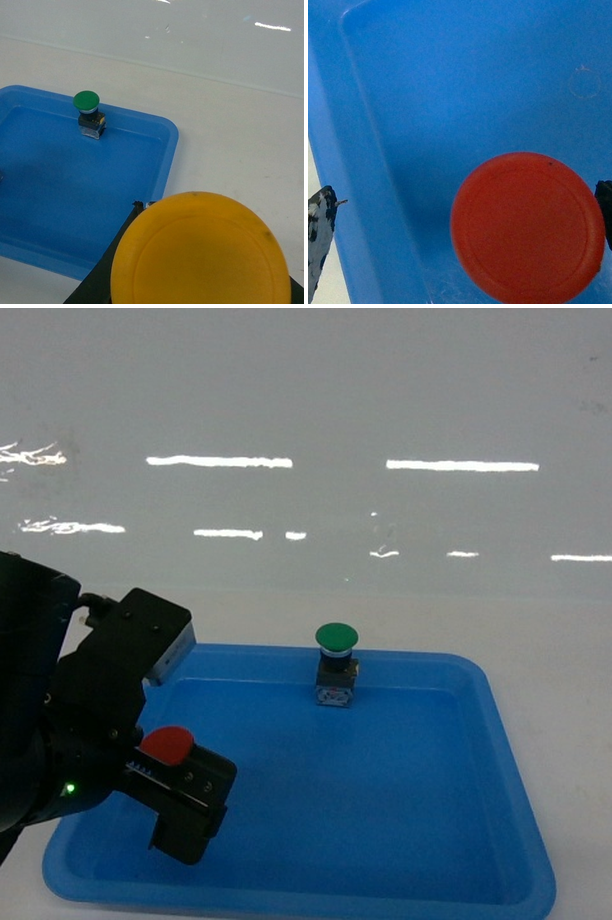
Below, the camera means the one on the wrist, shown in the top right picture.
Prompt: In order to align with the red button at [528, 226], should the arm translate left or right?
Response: right

